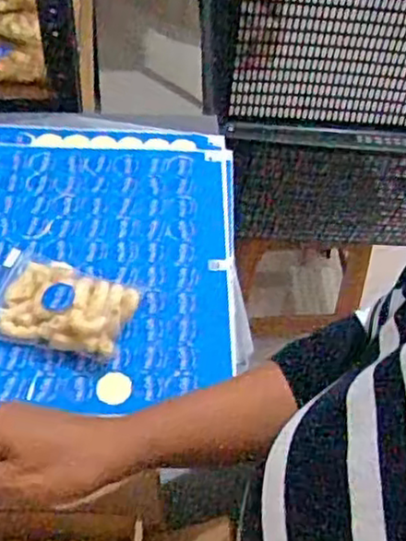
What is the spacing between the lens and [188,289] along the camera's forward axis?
0.66 meters

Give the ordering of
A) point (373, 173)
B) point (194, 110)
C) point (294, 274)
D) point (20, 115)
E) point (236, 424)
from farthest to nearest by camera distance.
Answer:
point (194, 110) → point (294, 274) → point (373, 173) → point (20, 115) → point (236, 424)

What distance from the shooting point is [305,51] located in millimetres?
1245

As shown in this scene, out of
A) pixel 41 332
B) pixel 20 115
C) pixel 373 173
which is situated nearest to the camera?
pixel 41 332

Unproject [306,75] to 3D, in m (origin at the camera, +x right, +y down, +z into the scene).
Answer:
(0.196, -0.369, 1.279)

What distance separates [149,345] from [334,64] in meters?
0.84

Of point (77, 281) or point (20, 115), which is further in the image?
point (20, 115)

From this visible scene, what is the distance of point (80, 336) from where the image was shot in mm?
595

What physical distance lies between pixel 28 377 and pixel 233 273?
209 mm

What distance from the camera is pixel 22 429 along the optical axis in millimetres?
440

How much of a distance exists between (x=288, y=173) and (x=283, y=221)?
0.12 m

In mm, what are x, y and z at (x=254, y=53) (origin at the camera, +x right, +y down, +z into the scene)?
(93, -393, 1232)

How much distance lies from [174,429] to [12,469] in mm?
103

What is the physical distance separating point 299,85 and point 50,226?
2.476 feet

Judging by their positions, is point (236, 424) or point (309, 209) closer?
point (236, 424)

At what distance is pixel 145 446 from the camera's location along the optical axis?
0.45 meters

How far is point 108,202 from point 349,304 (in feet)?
2.60

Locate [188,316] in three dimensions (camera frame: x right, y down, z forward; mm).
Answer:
(-13, 43, 643)

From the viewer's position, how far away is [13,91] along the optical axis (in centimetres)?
85.0

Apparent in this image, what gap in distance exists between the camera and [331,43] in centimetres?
123.4

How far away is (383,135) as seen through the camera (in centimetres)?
133.4

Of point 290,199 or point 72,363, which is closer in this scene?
point 72,363

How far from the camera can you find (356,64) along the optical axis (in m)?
1.26
